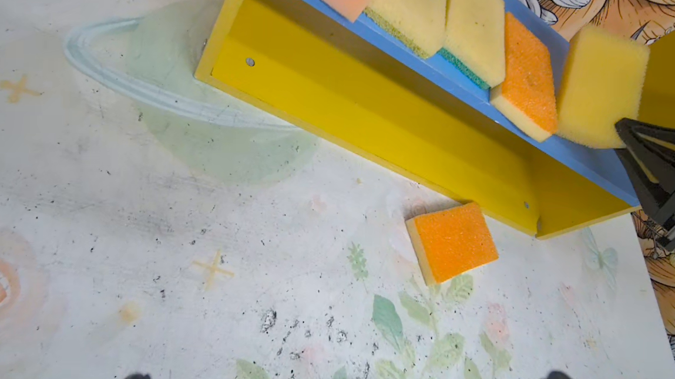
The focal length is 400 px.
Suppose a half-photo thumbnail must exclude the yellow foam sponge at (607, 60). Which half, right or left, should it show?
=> Left.
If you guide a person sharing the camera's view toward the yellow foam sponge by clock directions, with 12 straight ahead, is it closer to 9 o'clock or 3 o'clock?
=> 3 o'clock.
